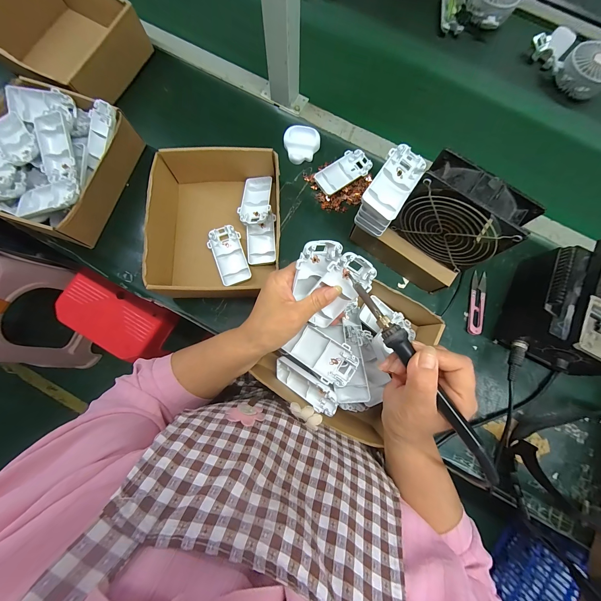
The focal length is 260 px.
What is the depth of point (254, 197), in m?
0.403
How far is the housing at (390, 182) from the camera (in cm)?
30.9
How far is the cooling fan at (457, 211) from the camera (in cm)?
31.4
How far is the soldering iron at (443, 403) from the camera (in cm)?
23.4
